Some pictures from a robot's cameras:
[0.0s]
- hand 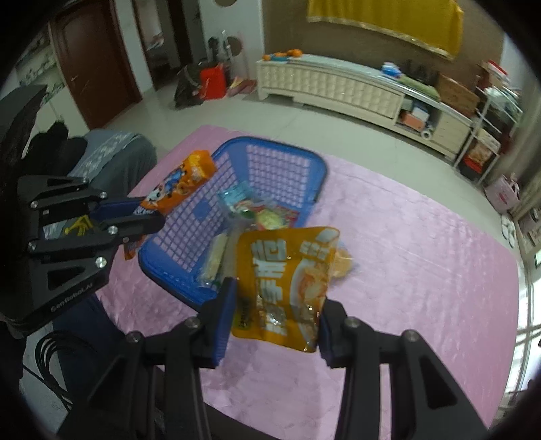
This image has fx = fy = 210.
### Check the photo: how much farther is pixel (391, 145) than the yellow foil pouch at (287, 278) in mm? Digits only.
1060

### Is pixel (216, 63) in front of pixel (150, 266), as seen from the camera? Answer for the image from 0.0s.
No.

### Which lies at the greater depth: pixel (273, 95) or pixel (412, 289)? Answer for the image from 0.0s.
pixel (273, 95)

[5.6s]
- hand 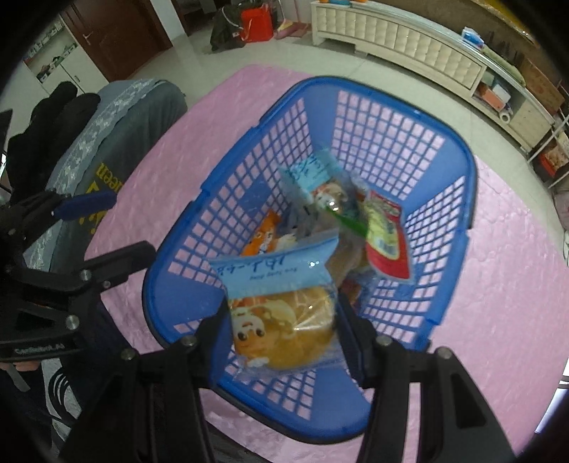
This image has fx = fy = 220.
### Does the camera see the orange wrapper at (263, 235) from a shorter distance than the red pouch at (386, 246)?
No.

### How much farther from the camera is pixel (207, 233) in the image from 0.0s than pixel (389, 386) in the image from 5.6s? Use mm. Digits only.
294

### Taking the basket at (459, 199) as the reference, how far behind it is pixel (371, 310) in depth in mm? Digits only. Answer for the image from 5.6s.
65

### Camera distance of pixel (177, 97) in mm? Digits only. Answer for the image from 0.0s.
1472

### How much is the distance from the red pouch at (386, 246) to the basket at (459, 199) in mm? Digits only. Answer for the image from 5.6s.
78

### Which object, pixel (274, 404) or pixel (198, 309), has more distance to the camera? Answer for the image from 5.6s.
pixel (198, 309)

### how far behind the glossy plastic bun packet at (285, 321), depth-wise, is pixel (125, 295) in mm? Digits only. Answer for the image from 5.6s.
160

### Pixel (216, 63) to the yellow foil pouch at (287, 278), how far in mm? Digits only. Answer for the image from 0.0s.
2057

